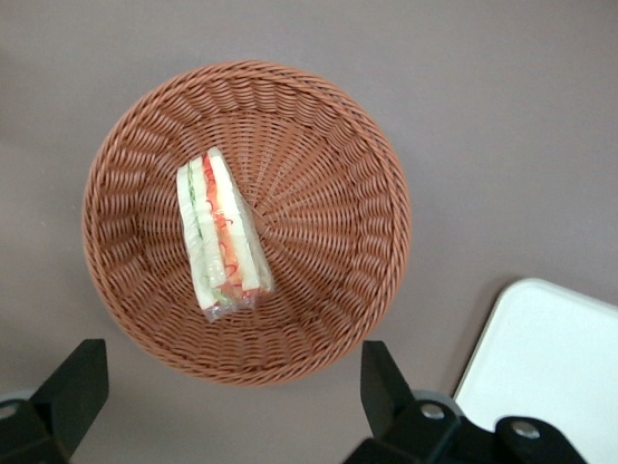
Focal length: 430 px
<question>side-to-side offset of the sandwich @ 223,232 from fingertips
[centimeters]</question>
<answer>left by 2.3</answer>
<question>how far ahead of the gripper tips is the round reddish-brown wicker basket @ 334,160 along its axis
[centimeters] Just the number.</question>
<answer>26.8</answer>
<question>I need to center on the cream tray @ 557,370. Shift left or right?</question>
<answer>right</answer>
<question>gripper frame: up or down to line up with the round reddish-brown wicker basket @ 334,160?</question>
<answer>up</answer>
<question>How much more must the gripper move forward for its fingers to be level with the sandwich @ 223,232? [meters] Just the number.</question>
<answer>0.180</answer>
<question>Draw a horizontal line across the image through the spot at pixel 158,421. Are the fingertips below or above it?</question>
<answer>above</answer>
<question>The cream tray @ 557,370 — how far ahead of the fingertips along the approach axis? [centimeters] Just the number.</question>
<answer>26.2</answer>
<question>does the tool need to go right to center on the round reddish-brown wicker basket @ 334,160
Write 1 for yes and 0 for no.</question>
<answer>1</answer>
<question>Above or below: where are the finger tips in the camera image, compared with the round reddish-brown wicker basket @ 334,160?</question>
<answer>below</answer>
